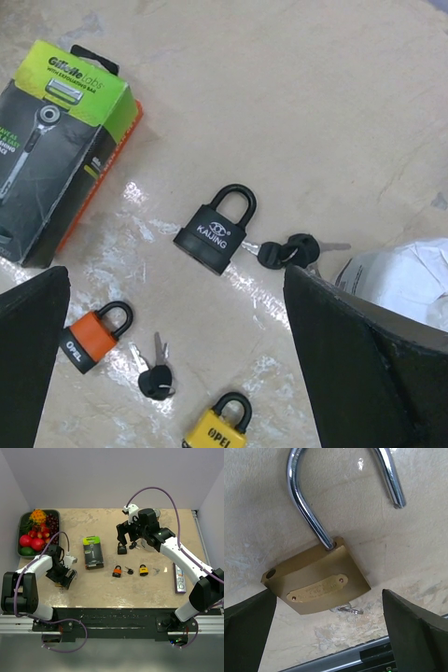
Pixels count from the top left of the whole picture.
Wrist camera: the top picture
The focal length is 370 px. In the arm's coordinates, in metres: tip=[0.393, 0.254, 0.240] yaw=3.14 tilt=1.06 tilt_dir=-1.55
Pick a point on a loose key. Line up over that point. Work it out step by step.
Loose key: at (156, 378)
Going straight down, the gripper lands at: (186, 288)
Offset right in the picture ≈ -0.029 m
Offset up in the picture ≈ -0.084 m
Picture right, in the arm's axes = (cos(yaw), sin(yaw)) = (cos(3.14), sin(3.14)) = (-1.000, 0.002)
Picture up, in the arm's axes = (-sin(yaw), cos(yaw)) = (-0.002, -1.000)
Move = offset right · picture right + offset up · picture up = -0.029 · (-1.000, 0.002) + (-0.084) · (-0.002, -1.000) = (0.029, 0.084) m
New position = tip + move = (0.393, 0.254) + (0.029, 0.084) = (0.422, 0.338) m
Length of the move = √(0.029² + 0.084²) = 0.089 m
Lined up already (within 0.02 m)? 0.089 ≥ 0.02, so no
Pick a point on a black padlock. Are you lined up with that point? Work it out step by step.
Black padlock: at (213, 234)
Going straight down, the gripper lands at: (186, 288)
Offset right in the picture ≈ 0.026 m
Offset up in the picture ≈ 0.050 m
Picture right, in the arm's axes = (cos(yaw), sin(yaw)) = (cos(3.14), sin(3.14)) = (-1.000, 0.002)
Picture up, in the arm's axes = (-sin(yaw), cos(yaw)) = (-0.002, -1.000)
Move = offset right · picture right + offset up · picture up = 0.026 · (-1.000, 0.002) + 0.050 · (-0.002, -1.000) = (-0.026, -0.050) m
New position = tip + move = (0.393, 0.254) + (-0.026, -0.050) = (0.367, 0.204) m
Length of the move = √((-0.026)² + (-0.050)²) = 0.056 m
Lined up (within 0.02 m)? 0.056 ≥ 0.02, so no
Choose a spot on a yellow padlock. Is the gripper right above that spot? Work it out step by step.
Yellow padlock: at (217, 429)
Going straight down, the gripper lands at: (186, 288)
Offset right in the picture ≈ 0.028 m
Offset up in the picture ≈ -0.126 m
Picture right, in the arm's axes = (cos(yaw), sin(yaw)) = (cos(3.14), sin(3.14)) = (-1.000, 0.002)
Picture up, in the arm's axes = (-sin(yaw), cos(yaw)) = (-0.002, -1.000)
Move = offset right · picture right + offset up · picture up = 0.028 · (-1.000, 0.002) + (-0.126) · (-0.002, -1.000) = (-0.028, 0.126) m
New position = tip + move = (0.393, 0.254) + (-0.028, 0.126) = (0.365, 0.380) m
Length of the move = √((-0.028)² + 0.126²) = 0.129 m
Lined up (within 0.02 m)? 0.129 ≥ 0.02, so no
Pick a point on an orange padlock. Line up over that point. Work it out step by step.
Orange padlock: at (89, 341)
Going straight down, the gripper lands at: (186, 288)
Offset right in the picture ≈ -0.091 m
Offset up in the picture ≈ -0.050 m
Picture right, in the arm's axes = (cos(yaw), sin(yaw)) = (cos(3.14), sin(3.14)) = (-1.000, 0.002)
Picture up, in the arm's axes = (-sin(yaw), cos(yaw)) = (-0.002, -1.000)
Move = offset right · picture right + offset up · picture up = -0.091 · (-1.000, 0.002) + (-0.050) · (-0.002, -1.000) = (0.091, 0.050) m
New position = tip + move = (0.393, 0.254) + (0.091, 0.050) = (0.484, 0.304) m
Length of the move = √(0.091² + 0.050²) = 0.104 m
Lined up already (within 0.02 m)? 0.104 ≥ 0.02, so no
